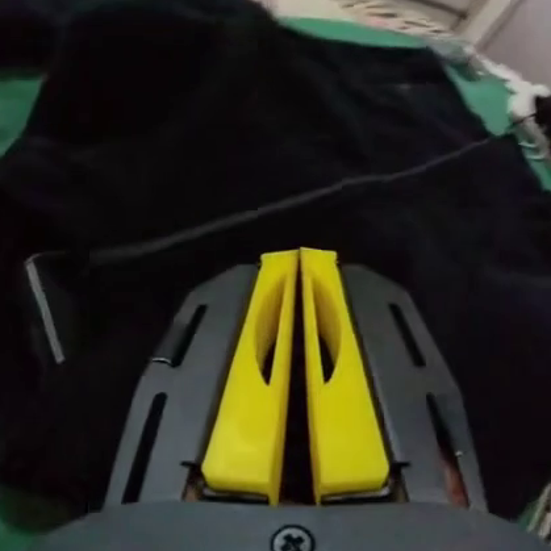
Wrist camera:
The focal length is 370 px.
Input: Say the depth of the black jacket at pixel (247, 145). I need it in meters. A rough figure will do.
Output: 0.34
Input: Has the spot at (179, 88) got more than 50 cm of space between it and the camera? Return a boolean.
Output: false
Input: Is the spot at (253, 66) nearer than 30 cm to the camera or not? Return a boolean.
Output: false
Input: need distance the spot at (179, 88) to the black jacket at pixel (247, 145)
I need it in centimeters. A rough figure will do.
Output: 9
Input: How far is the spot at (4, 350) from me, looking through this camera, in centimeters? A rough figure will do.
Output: 21
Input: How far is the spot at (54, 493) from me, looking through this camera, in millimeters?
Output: 183
